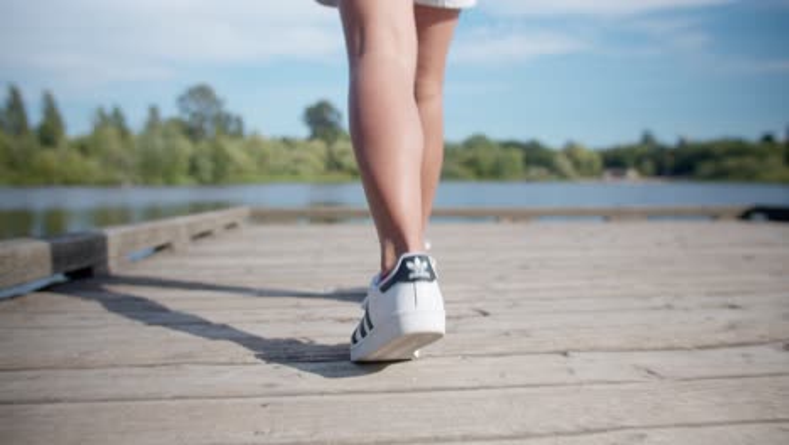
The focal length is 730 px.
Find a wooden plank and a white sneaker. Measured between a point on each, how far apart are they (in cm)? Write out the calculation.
Wooden plank: at (511, 213), depth ≈ 384.1 cm
White sneaker: at (400, 312), depth ≈ 83.3 cm
Difference in the image plane ≈ 62.9 cm
Depth difference = 384.1 − 83.3 = 300.8 cm
Distance = √(difference in the image plane² + depth difference²) = √(62.9² + 300.8²) = 307.3 cm
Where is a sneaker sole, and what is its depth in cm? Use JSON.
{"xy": [400, 337], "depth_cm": 84.1}
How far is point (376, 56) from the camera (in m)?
0.90
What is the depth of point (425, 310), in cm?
83.0
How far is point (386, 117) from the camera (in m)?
0.89
